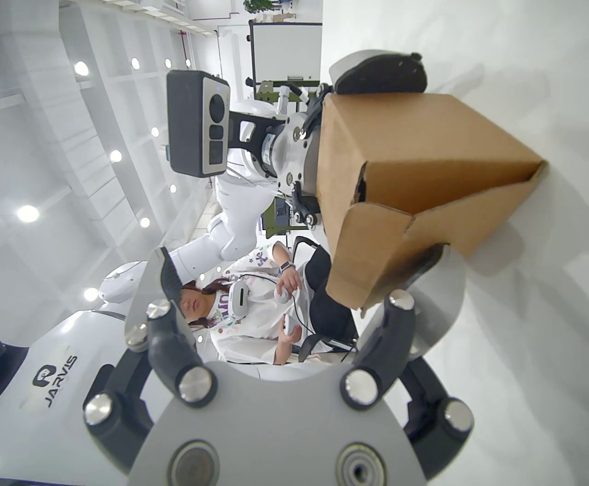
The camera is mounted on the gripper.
the spot at pixel (459,85)-to-spot at pixel (411,32) depth gap (m): 0.038
the spot at pixel (252,304)-to-spot at pixel (129,214) depth gap (m): 3.708
the spot at pixel (324,380)-to-spot at pixel (151,181) depth gap (m): 4.804
the spot at pixel (173,311) range from camera (m): 0.077
